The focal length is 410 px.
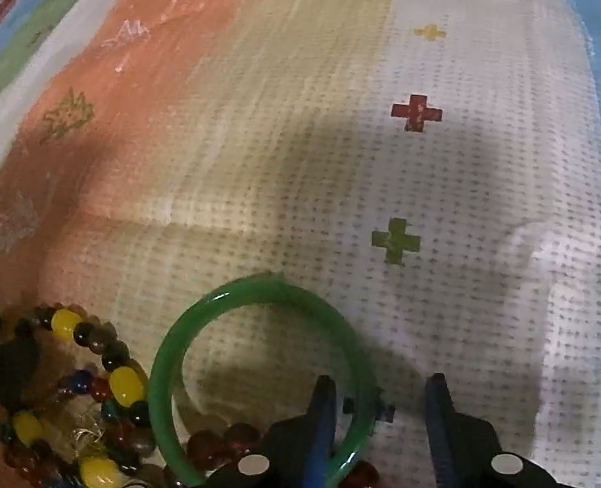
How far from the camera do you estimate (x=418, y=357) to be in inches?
4.50

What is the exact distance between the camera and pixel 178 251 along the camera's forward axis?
14.8 cm

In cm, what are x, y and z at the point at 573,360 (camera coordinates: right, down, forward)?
(8.5, 3.6, 10.2)

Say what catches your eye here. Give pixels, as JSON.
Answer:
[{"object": "green bangle", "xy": [171, 384]}]

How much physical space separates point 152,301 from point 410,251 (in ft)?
0.308

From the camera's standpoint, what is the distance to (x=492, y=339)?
0.365ft

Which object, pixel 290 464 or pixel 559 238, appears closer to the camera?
pixel 290 464

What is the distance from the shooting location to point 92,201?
6.64 inches

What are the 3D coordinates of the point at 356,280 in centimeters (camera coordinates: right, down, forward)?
(1.8, 1.2, 12.9)

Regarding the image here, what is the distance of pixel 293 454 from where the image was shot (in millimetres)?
77

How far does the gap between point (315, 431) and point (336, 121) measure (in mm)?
119

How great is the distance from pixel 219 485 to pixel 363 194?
0.105 meters

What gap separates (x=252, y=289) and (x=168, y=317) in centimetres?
3.4

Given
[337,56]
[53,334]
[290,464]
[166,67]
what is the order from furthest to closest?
[166,67], [337,56], [53,334], [290,464]

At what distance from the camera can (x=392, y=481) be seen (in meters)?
0.100

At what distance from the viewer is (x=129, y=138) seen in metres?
0.180

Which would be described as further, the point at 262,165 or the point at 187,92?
the point at 187,92

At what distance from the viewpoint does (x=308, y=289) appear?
5.16 inches
